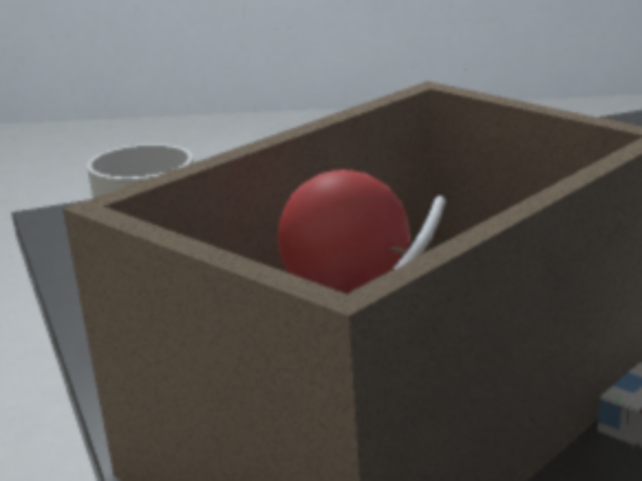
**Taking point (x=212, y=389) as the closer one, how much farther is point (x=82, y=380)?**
That's about 212 mm.

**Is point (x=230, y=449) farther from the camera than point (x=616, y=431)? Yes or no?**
No

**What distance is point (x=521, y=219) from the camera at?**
Somewhere near 546 mm.

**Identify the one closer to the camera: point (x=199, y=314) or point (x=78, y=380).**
The closer one is point (x=199, y=314).

